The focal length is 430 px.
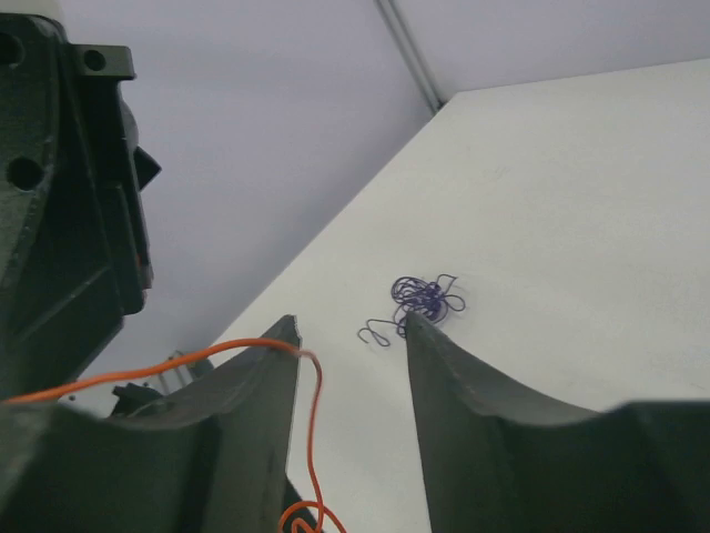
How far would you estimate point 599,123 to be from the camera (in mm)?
564

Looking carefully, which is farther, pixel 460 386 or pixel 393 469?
pixel 393 469

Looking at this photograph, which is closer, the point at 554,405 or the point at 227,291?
the point at 554,405

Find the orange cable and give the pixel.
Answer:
[315,400]

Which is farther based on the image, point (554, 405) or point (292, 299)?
point (292, 299)

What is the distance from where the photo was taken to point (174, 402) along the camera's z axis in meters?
0.079

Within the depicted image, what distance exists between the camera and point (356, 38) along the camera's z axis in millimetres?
820

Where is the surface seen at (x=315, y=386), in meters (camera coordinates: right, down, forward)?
(-0.049, 0.137, 0.517)

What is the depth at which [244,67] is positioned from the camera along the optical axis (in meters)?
0.727

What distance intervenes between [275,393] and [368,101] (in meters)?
0.850

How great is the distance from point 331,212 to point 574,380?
0.613m

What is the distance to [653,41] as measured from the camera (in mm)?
564

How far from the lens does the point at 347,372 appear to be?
1.657 feet

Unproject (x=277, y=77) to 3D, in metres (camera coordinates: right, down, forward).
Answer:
(-0.138, -0.344, 0.760)

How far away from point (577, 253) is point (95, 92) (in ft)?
1.425

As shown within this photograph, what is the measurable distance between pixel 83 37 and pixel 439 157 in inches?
22.08

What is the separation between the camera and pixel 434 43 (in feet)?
2.710

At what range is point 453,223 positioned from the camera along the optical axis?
23.18 inches
